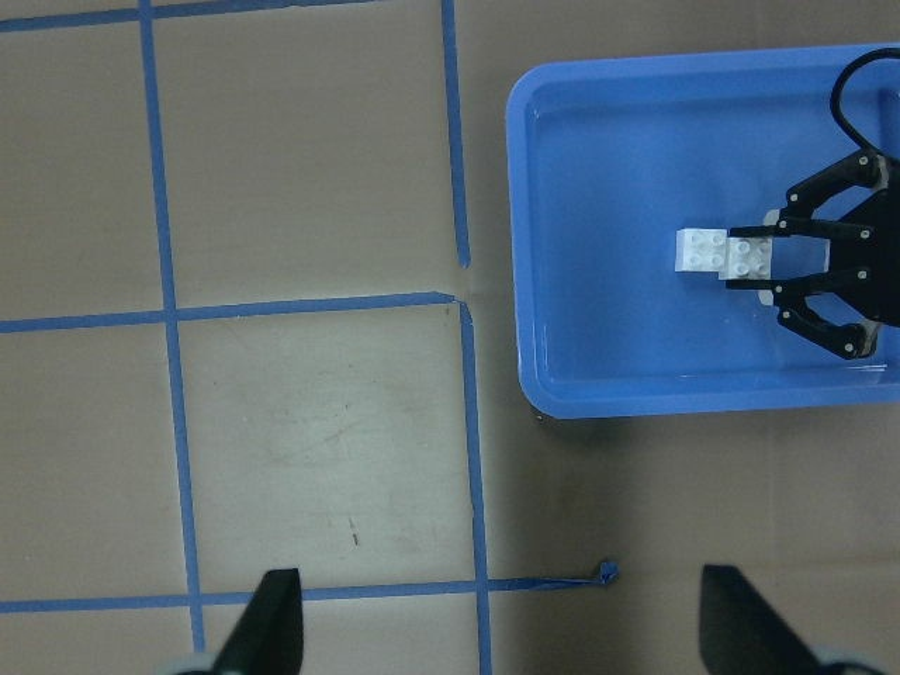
Input: Give the sideways, vertical and forward/back distances from the fingertips to the tray at <633, 151>. I need it in inches.
Output: 5.0 in to the right, 6.5 in up, 14.7 in forward
